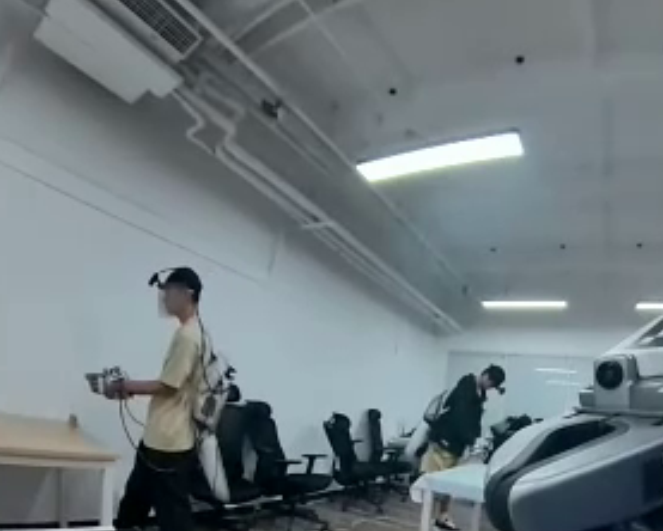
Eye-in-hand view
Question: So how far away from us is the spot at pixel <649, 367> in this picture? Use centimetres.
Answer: 14.4cm

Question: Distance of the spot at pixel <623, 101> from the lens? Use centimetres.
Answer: 201.4cm

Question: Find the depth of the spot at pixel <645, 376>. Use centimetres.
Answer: 14.4cm

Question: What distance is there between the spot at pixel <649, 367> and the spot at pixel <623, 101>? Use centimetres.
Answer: 285.0cm

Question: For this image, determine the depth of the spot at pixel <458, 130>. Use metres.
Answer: 2.806m

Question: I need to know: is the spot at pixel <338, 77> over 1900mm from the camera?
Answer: yes

